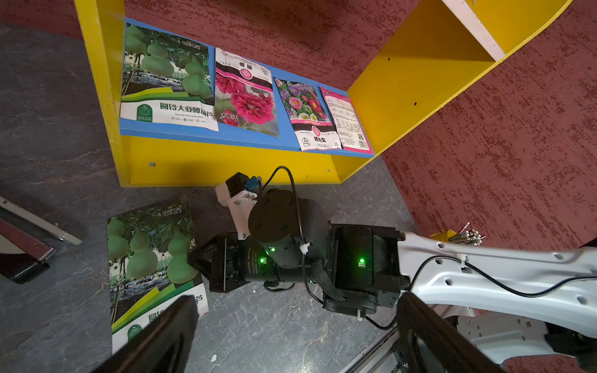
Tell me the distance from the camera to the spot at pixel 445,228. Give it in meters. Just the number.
0.725
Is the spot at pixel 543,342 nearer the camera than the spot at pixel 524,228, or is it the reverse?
spot at pixel 543,342
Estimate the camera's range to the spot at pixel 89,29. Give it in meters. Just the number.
0.160
